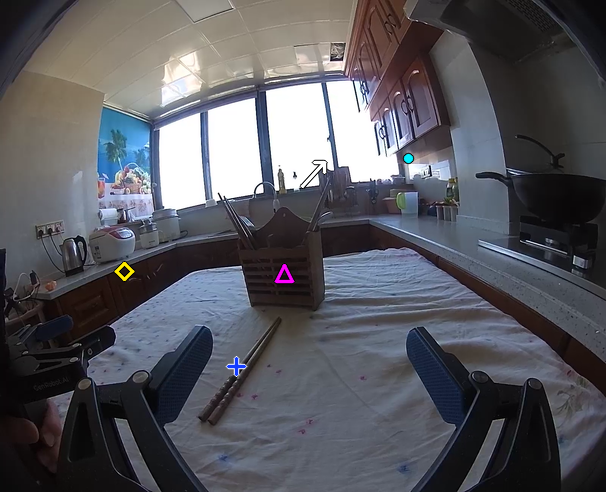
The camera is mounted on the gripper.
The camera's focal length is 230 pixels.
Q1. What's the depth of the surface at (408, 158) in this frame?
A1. Estimated at 169.0 cm.

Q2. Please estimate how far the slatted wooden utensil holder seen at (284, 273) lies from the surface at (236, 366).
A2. Around 19.3 cm.

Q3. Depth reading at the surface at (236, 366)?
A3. Close to 26.5 cm.

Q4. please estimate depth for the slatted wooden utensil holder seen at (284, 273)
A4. It's 41.4 cm away.

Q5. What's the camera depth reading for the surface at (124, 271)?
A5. 102.4 cm from the camera.

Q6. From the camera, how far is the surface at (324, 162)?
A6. Depth: 210.3 cm.

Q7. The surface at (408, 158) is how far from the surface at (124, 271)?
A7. Around 220.2 cm.

